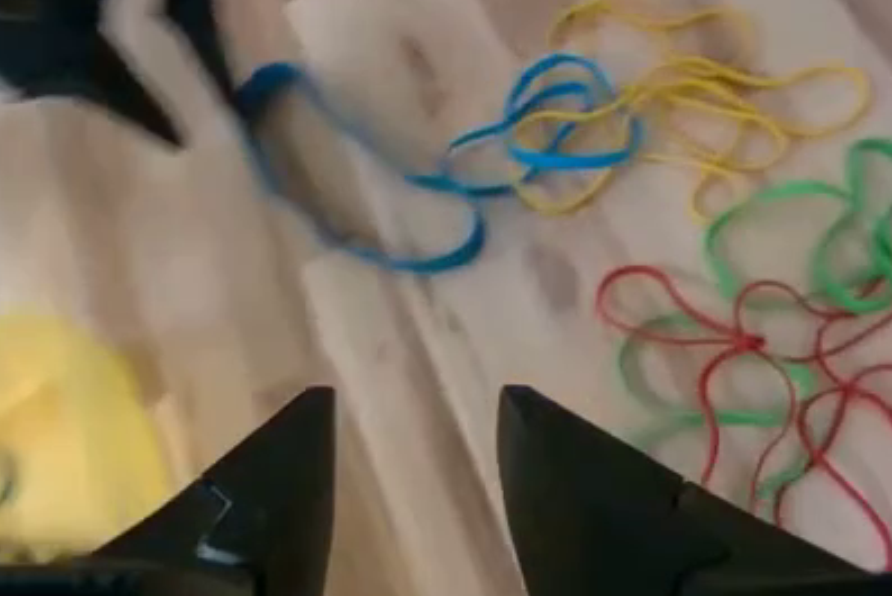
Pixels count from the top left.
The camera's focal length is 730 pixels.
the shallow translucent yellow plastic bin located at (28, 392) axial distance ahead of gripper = 257 millimeters
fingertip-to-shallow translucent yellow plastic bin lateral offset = 195 millimeters to the left
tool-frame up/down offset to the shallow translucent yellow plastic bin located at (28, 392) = 128 millimeters down
